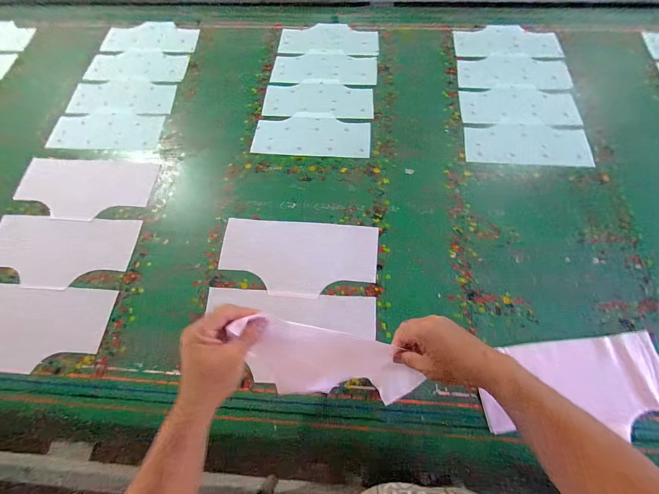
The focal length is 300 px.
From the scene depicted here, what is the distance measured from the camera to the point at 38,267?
65.1 centimetres

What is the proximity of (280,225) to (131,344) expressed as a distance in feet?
1.199

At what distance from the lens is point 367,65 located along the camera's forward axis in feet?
2.635

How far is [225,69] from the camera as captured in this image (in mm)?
820

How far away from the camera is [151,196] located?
68.5 cm

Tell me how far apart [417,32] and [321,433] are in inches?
40.90

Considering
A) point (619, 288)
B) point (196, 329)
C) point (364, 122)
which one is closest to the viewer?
point (196, 329)

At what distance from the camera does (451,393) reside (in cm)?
51.0

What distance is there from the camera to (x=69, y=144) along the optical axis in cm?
74.5

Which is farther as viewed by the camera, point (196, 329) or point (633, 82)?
point (633, 82)

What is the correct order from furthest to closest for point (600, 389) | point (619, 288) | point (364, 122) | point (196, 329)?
point (364, 122) > point (619, 288) > point (600, 389) > point (196, 329)

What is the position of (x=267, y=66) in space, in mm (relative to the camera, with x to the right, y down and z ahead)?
(-172, -500, 820)

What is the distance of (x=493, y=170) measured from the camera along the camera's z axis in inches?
26.66

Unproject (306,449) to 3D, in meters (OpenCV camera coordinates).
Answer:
(-0.038, 0.333, 0.486)

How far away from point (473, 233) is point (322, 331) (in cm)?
37.6

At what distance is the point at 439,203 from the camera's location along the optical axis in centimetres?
65.4

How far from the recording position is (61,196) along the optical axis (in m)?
0.691

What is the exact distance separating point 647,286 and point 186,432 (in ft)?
2.762

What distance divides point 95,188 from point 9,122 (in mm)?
359

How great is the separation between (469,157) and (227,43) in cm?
75.2

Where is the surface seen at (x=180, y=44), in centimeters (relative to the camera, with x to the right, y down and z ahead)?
(-44.0, -60.0, 87.6)

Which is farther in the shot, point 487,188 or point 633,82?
point 633,82
